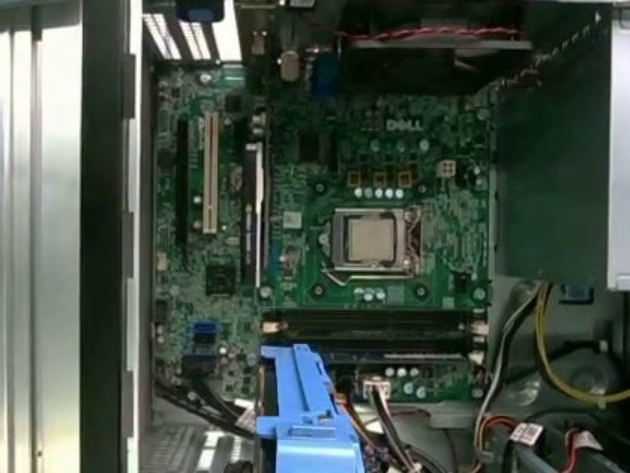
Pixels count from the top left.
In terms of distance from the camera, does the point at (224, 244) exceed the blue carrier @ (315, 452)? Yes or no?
yes
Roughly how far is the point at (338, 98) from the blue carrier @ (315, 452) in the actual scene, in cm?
34.1 centimeters
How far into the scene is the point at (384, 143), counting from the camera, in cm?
44.0 centimeters
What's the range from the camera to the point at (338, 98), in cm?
43.7 centimeters
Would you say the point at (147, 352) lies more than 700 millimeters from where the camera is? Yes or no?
no
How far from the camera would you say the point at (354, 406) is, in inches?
16.5 inches
